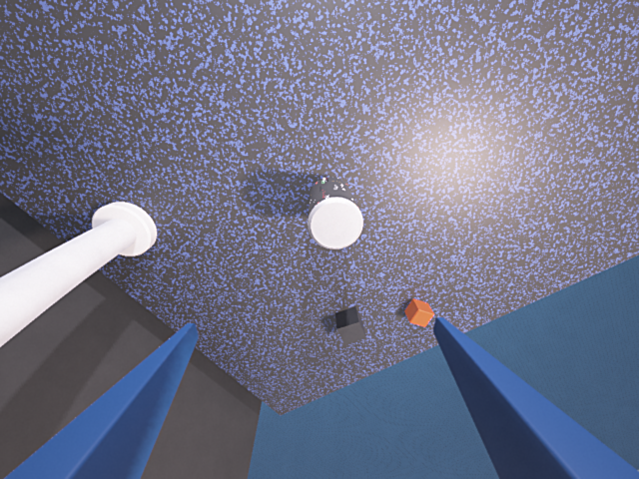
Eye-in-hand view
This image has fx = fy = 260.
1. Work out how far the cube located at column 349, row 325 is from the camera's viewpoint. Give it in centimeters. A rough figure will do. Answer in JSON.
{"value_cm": 47}
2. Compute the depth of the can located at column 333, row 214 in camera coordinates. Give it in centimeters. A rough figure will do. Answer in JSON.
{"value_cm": 30}
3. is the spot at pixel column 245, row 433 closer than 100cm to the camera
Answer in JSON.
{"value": true}
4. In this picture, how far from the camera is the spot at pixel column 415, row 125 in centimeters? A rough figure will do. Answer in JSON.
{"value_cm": 37}
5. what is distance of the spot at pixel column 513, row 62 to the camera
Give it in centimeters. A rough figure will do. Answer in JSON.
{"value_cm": 34}
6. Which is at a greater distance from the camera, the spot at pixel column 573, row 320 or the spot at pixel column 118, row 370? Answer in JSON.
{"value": "spot at pixel column 573, row 320"}
